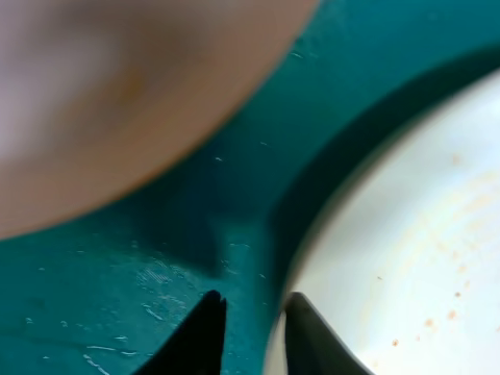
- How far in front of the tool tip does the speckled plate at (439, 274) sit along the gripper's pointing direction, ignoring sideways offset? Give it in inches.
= 0.8
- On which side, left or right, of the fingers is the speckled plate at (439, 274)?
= right
